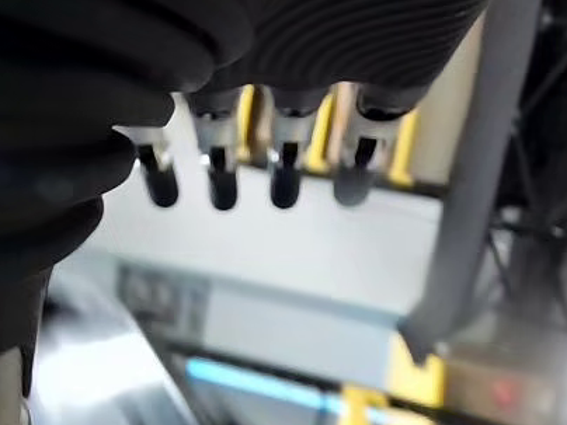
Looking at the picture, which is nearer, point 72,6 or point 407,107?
point 72,6

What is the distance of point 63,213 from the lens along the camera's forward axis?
0.207ft

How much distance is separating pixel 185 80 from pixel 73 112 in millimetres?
20

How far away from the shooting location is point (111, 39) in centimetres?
5.4

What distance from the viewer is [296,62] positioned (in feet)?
0.302

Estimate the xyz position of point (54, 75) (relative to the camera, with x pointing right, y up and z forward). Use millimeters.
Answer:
(-28, 17, 50)

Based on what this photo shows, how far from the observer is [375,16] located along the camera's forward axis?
3.19 inches

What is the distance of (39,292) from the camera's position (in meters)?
0.070

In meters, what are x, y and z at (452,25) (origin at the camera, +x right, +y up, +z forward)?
(0.031, 0.034, 0.087)

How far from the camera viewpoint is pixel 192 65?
0.068 m

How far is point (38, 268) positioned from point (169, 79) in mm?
36

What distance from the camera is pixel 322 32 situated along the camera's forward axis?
84mm

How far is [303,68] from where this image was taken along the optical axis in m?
0.094

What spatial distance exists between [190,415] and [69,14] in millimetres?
133

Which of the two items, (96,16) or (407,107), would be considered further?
(407,107)

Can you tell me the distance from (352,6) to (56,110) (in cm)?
5.3

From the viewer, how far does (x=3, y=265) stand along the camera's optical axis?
2.26 inches

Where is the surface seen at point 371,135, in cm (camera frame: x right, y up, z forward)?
(2.4, 2.1, 12.4)

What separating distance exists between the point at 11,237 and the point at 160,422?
108mm
